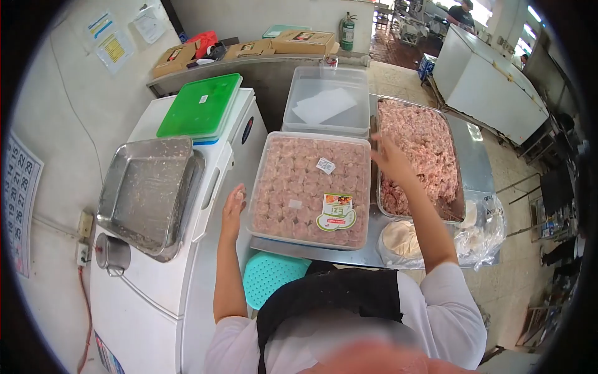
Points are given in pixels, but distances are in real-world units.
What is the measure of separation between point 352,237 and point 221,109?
0.559 meters

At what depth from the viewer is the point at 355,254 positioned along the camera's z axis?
0.537 metres

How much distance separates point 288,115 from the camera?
0.669 metres

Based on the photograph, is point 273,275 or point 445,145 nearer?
point 445,145

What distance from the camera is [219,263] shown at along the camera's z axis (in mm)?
395

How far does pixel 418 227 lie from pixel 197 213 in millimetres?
560

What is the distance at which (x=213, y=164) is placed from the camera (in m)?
0.528

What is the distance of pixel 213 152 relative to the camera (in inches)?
21.28

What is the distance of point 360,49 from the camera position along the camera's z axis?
1747 millimetres

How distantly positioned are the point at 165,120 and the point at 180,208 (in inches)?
16.00

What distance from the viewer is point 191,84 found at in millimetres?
638

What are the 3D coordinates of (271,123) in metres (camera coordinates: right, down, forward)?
(-0.173, -0.430, 1.205)

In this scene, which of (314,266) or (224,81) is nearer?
(224,81)

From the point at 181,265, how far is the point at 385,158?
0.589 metres

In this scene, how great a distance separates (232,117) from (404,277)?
64.7cm

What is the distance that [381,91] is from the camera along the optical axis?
1818 mm

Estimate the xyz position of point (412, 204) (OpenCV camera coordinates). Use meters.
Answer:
(0.252, 0.033, 0.368)

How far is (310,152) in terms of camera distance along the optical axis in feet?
1.707

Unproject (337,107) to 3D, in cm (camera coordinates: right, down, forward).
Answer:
(15.3, -31.6, 68.3)

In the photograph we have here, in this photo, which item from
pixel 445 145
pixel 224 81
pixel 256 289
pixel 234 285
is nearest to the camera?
pixel 234 285

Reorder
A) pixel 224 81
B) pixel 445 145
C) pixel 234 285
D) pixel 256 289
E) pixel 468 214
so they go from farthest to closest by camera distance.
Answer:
1. pixel 256 289
2. pixel 224 81
3. pixel 445 145
4. pixel 468 214
5. pixel 234 285

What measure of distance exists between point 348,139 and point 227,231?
407mm

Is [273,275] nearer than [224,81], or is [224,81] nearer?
[224,81]
